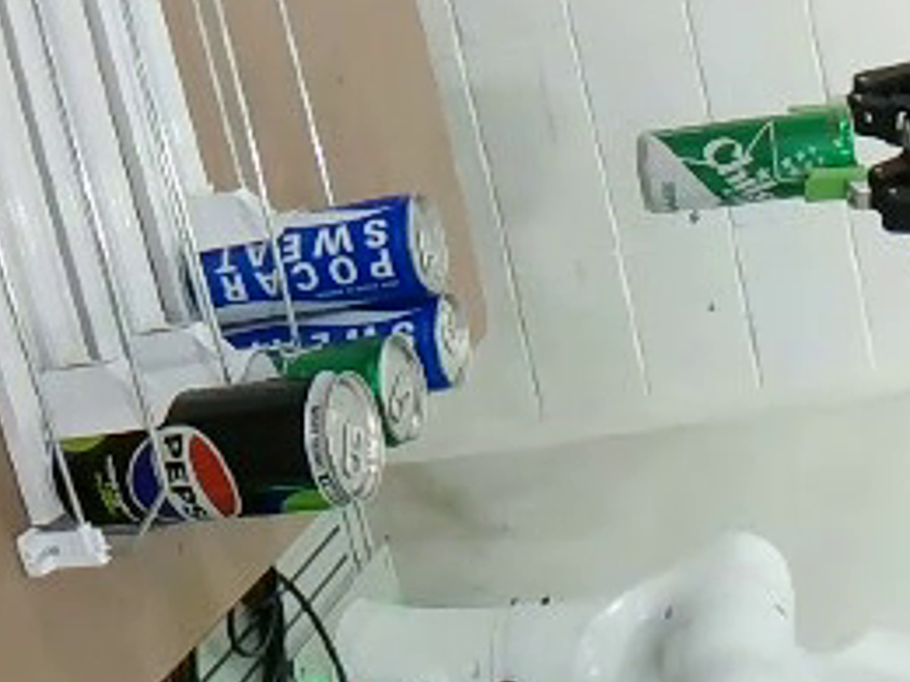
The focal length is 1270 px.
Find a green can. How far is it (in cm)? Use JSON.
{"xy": [754, 159], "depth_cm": 71.6}
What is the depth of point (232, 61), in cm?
76.7
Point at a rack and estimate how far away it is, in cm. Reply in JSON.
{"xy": [43, 26], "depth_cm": 57.9}
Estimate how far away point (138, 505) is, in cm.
52.0
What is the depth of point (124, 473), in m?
0.517
